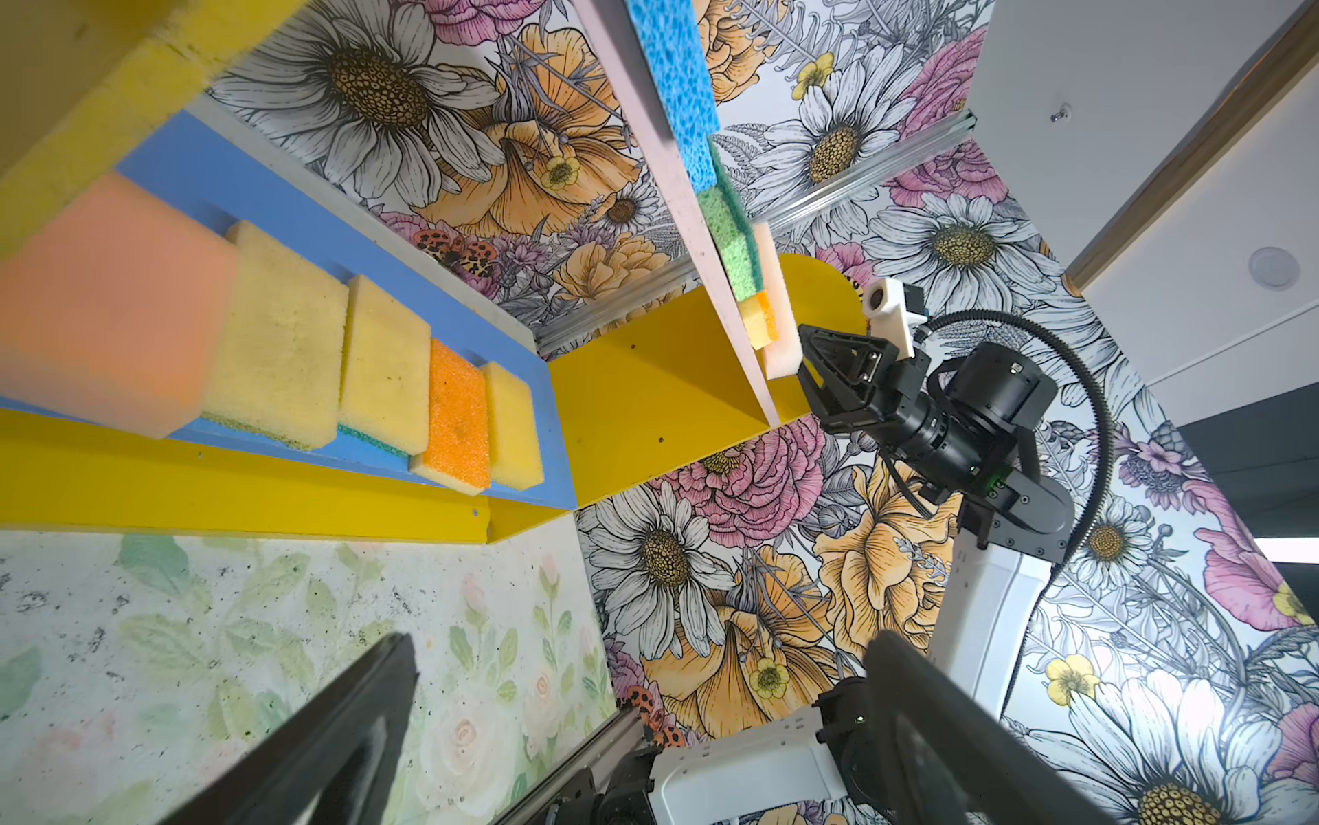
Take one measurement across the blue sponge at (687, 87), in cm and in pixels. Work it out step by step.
Physical span ≈ 1.7 cm
Opposite edges: (660, 97), (710, 79)
Apparent span = sqrt((710 - 660)^2 + (97 - 79)^2) = 53 px
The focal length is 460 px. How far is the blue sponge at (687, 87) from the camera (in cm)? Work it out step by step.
Distance from the camera = focal length * physical span / apparent span = 460 * 1.7 / 53 = 14.8 cm
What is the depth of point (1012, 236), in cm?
81.3
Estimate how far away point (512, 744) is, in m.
0.539
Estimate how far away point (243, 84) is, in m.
0.505
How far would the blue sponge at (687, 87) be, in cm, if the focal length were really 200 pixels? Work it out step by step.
Distance from the camera = focal length * physical span / apparent span = 200 * 1.7 / 53 = 6.4 cm
